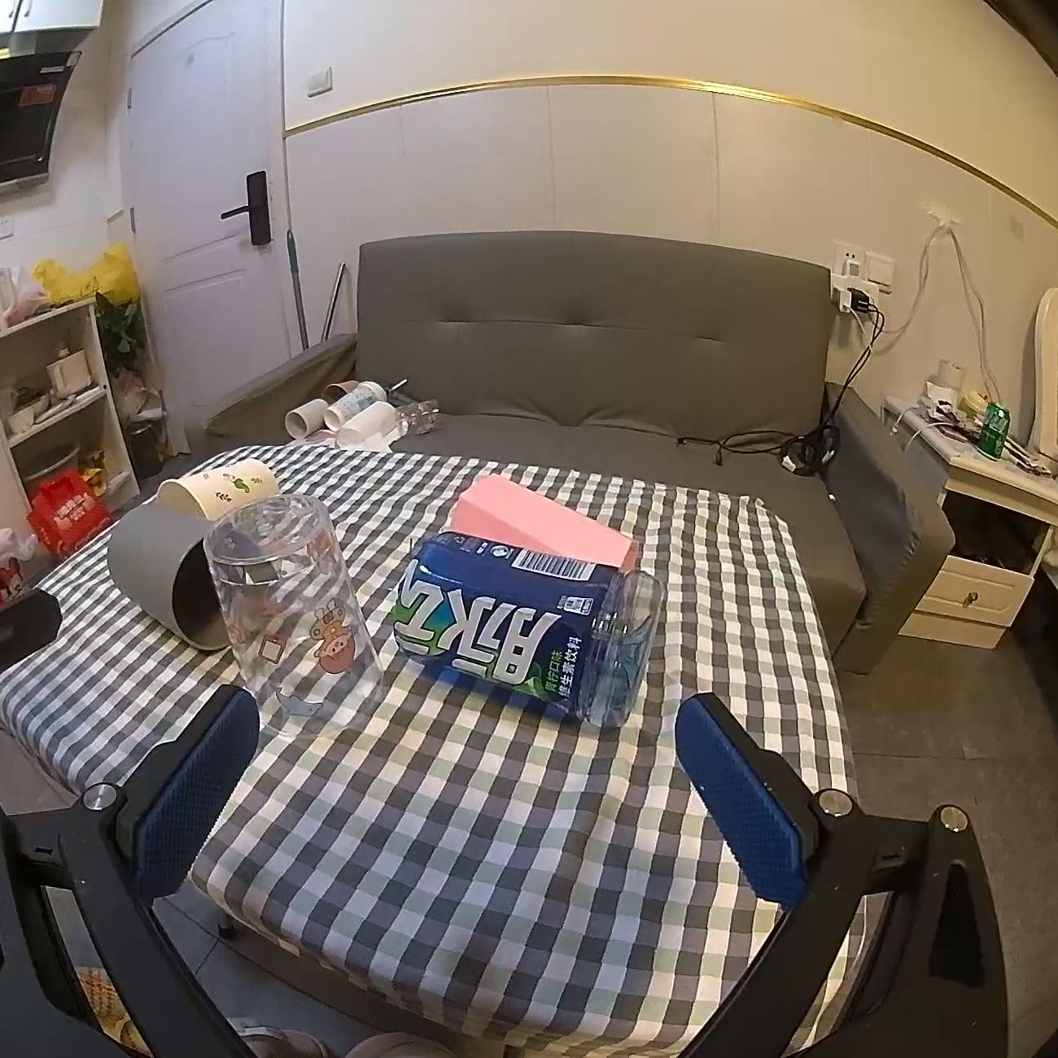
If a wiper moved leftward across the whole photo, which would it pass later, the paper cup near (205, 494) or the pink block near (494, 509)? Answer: the paper cup
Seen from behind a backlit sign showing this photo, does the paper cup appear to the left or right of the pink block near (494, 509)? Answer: right
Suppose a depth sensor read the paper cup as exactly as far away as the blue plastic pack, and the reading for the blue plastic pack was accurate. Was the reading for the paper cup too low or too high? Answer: too low
